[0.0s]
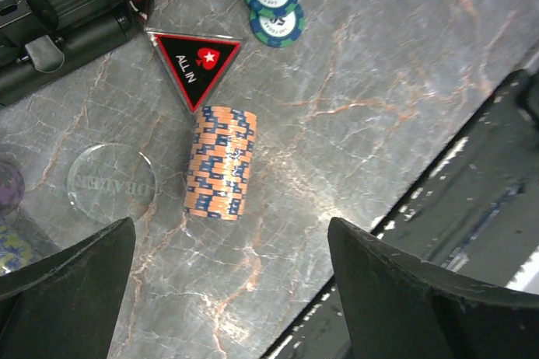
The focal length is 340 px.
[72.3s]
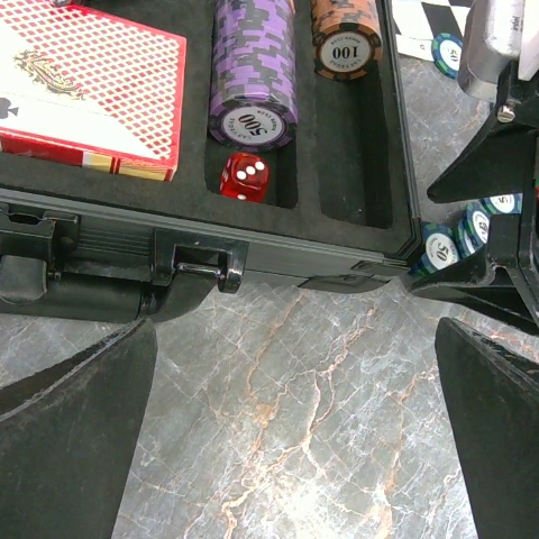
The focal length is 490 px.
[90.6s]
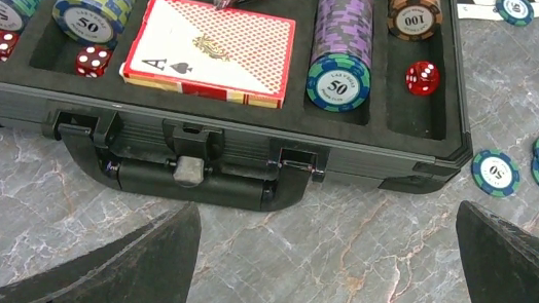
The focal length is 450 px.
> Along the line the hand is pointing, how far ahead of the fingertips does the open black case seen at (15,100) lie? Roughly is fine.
roughly 10 centimetres
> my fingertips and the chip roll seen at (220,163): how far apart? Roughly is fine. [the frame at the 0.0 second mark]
roughly 6 centimetres
